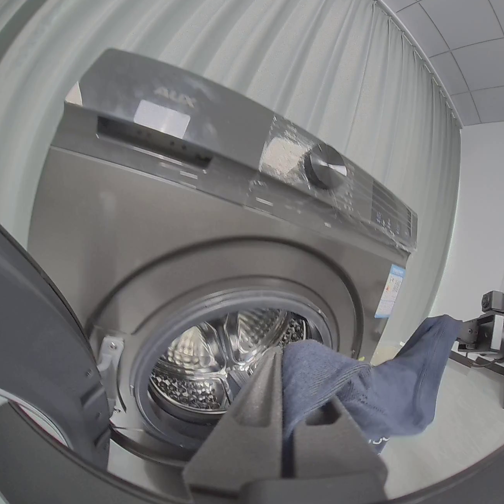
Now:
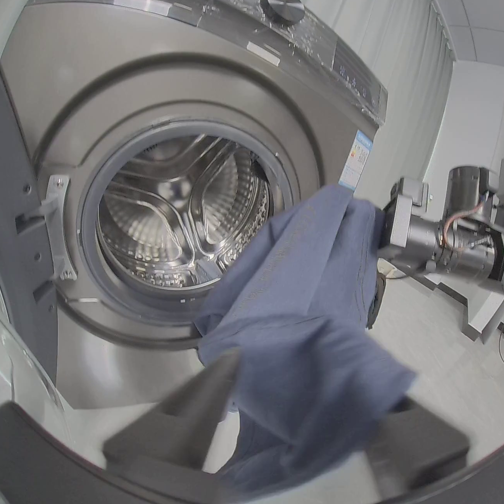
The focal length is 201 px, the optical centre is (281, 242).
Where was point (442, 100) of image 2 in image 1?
[456, 172]
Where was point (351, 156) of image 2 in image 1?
[386, 290]
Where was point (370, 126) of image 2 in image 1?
[403, 256]
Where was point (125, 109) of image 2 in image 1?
[178, 287]
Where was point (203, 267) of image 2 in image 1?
[233, 376]
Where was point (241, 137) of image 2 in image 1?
[287, 304]
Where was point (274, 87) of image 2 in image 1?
[318, 253]
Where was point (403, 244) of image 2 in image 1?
moved
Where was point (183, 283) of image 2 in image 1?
[214, 393]
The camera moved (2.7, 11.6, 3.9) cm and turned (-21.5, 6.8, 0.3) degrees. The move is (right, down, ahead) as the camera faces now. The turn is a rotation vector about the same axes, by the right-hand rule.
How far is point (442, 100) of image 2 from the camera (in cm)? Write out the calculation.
Same point in image 1: (456, 172)
Lens distortion: too large to triangulate
Estimated depth ~ 162.3 cm
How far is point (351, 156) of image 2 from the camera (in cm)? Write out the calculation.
Same point in image 1: (386, 290)
Lens distortion: too large to triangulate
Estimated depth ~ 36.3 cm
